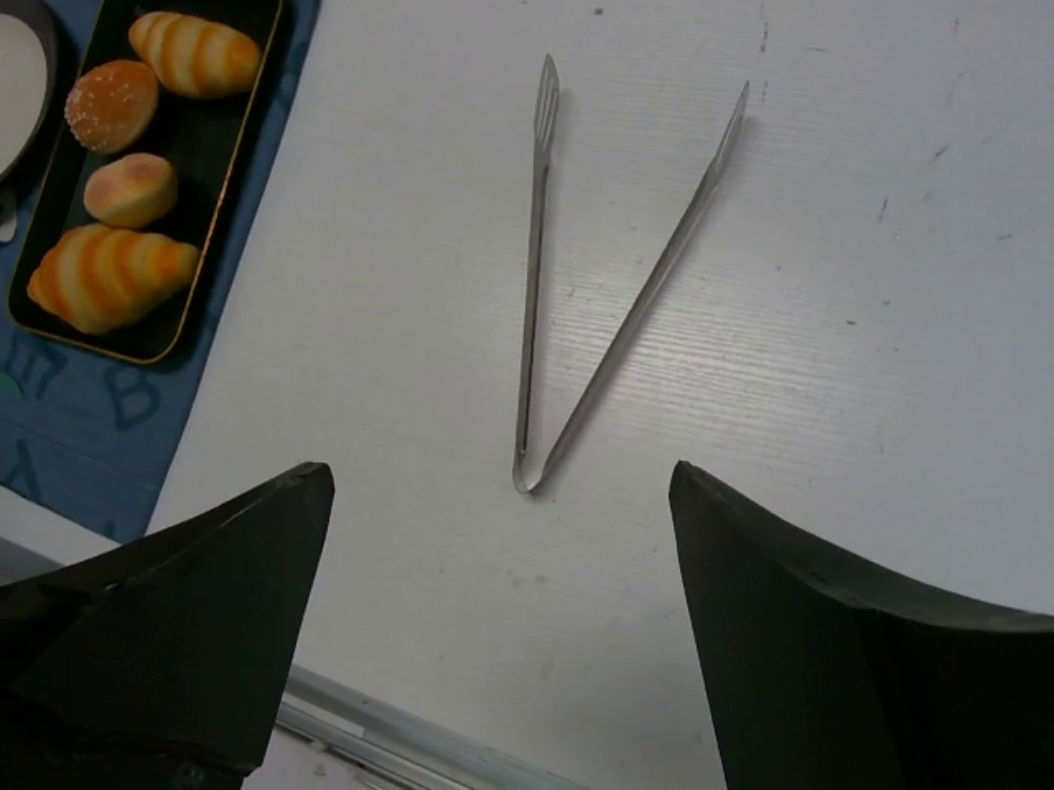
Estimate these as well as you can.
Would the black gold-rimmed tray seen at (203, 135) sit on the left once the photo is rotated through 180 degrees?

no

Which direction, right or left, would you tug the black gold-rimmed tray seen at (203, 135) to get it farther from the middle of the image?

left

